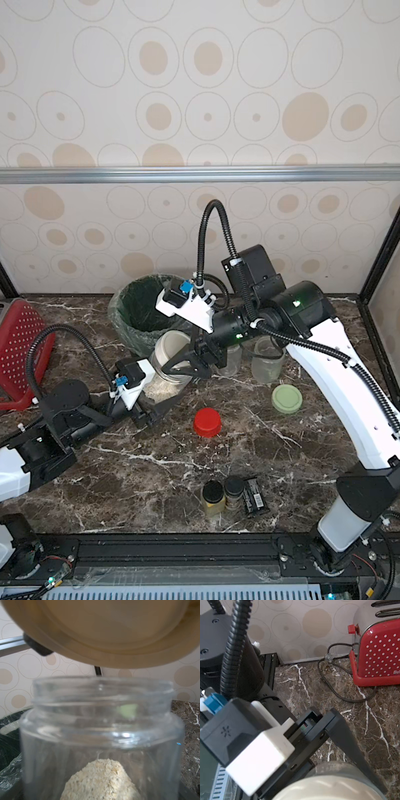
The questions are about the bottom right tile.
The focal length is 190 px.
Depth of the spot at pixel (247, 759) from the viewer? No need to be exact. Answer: Roughly 11 centimeters.
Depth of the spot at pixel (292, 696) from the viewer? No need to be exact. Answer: Roughly 64 centimeters.
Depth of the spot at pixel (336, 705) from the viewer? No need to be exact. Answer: Roughly 58 centimeters.
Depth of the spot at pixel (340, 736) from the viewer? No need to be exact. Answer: Roughly 17 centimeters.
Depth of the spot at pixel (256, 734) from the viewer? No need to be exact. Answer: Roughly 11 centimeters.
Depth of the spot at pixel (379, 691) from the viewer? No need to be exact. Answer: Roughly 58 centimeters.
